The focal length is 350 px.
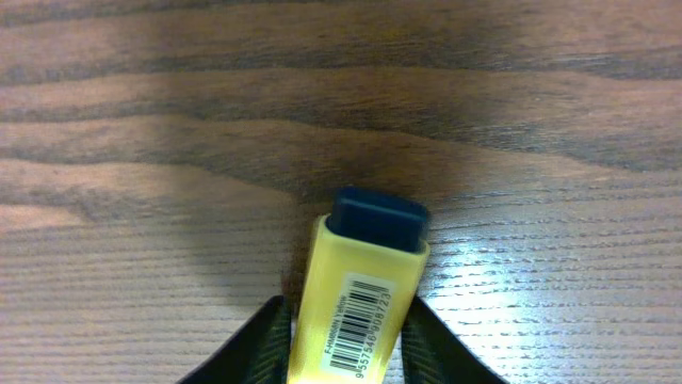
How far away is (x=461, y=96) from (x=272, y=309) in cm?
6.6

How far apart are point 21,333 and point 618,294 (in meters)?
0.177

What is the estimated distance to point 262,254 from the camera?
0.093 m

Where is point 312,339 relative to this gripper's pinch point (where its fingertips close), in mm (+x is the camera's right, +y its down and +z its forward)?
(-6, 1, -14)

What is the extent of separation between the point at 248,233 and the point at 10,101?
2.61 inches

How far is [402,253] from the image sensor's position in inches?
2.94

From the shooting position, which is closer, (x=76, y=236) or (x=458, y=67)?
(x=458, y=67)

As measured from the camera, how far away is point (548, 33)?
0.070 meters

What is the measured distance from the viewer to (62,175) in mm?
90

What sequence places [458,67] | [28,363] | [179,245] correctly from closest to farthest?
1. [458,67]
2. [179,245]
3. [28,363]

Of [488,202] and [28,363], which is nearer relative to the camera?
[488,202]

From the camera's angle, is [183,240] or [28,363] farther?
[28,363]

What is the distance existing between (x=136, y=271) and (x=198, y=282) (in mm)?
18

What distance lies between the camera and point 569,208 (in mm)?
82

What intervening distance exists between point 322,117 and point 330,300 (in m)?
0.041

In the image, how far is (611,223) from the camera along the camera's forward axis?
3.26 inches

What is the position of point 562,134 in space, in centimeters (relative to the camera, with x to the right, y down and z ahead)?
(4.9, -1.3, 7.7)

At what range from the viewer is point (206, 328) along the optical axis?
0.103 meters

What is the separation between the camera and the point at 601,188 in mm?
80

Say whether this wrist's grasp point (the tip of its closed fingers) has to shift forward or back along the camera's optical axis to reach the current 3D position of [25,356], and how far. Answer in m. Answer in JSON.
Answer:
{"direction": "forward", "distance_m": 0.018}

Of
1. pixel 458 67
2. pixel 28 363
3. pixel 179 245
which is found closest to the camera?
pixel 458 67

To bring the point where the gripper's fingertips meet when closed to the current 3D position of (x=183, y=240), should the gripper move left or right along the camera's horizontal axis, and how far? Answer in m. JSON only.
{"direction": "left", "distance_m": 0.042}

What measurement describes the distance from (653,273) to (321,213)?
0.085 meters

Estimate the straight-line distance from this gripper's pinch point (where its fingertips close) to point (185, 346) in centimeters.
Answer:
5.1

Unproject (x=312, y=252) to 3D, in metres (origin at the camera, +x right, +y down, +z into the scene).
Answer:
(-0.007, 0.014, 0.079)

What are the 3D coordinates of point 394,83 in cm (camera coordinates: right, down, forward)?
(1.1, -2.4, 7.6)

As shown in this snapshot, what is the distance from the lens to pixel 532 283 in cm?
9.0
